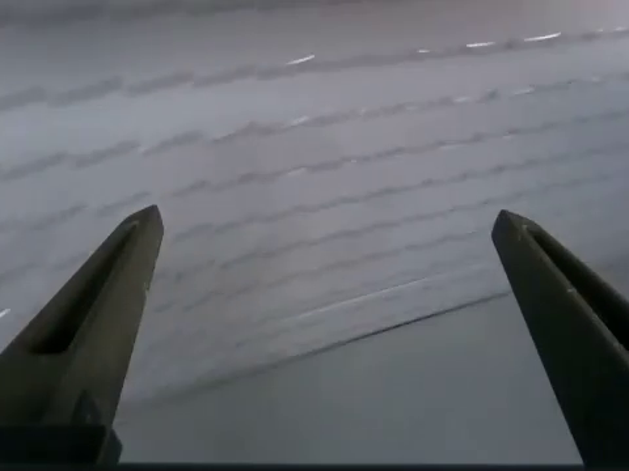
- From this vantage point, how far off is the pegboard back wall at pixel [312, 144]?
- 23.4 cm
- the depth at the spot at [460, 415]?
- 29.8 cm
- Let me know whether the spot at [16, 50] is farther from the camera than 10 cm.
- Yes
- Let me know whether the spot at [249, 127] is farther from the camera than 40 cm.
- No
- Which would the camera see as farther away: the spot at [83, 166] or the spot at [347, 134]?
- The spot at [347, 134]
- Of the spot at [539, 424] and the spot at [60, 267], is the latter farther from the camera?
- No
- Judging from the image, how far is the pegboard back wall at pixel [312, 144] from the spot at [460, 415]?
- 21.1 cm
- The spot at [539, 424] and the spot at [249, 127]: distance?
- 27.1 cm
